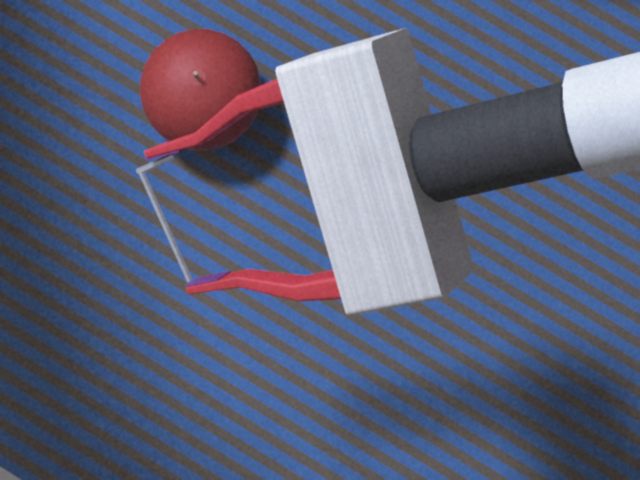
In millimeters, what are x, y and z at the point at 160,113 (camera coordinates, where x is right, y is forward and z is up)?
(-98, 951, 78)

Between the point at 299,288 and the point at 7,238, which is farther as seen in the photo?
the point at 7,238

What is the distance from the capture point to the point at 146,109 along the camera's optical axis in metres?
0.962

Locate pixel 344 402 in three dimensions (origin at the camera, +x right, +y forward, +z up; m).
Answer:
(0.016, 0.987, -0.104)

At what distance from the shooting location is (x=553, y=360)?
992mm

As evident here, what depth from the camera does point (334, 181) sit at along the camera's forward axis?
707 millimetres

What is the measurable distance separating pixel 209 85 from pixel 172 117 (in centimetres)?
3.1

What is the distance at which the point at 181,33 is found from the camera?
3.158 ft

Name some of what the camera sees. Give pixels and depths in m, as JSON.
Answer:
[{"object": "hex key", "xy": [158, 210], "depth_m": 0.774}]

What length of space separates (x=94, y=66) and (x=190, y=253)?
5.48 inches

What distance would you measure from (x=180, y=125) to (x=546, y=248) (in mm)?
250

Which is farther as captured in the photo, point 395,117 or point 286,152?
point 286,152

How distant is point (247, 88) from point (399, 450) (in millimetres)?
248

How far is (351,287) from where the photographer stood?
71.7 cm

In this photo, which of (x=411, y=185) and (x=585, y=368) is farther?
(x=585, y=368)

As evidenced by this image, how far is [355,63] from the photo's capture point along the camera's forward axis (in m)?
0.689

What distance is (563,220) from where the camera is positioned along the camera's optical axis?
3.291 ft

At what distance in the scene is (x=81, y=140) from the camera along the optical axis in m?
1.008
